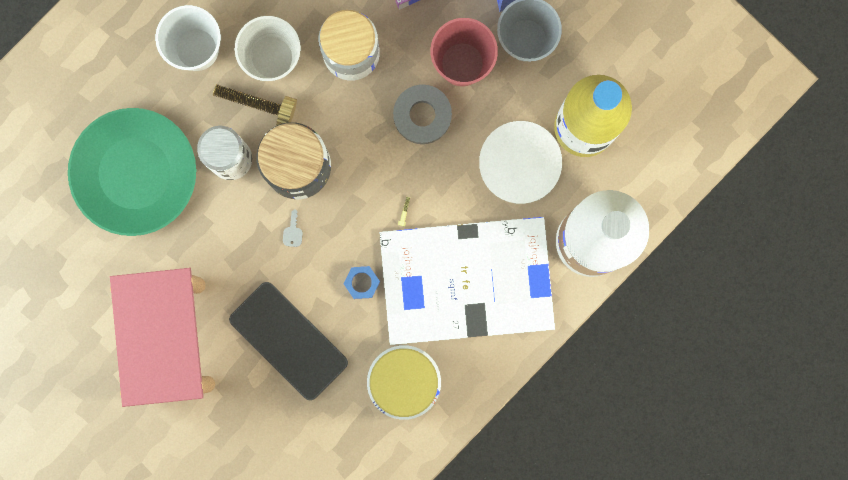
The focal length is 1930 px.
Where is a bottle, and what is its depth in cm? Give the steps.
Location: (592, 115)
Edge pixels: (568, 93), (616, 137)
Size in the image = √((616 - 568)² + (137 - 93)²) = 65 px
Real size ≈ 7.4 cm
Distance = focal length × real size / size in the image = 1930 × 7.4 / 65 = 219.7 cm
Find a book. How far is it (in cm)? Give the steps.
Location: (467, 280)
Edge pixels: (385, 288), (548, 273)
Size in the image = √((548 - 385)² + (288 - 273)²) = 164 px
Real size ≈ 19.9 cm
Distance = focal length × real size / size in the image = 1930 × 19.9 / 164 = 234.2 cm
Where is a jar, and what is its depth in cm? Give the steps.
Location: (403, 382)
Edge pixels: (404, 345), (404, 419)
Size in the image = 419 - 345 = 74 px
Real size ≈ 8.6 cm
Distance = focal length × real size / size in the image = 1930 × 8.6 / 74 = 224.3 cm
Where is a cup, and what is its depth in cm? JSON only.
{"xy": [464, 51], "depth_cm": 238.7}
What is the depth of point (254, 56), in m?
2.387
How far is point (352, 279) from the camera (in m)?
2.371
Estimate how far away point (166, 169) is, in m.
2.379
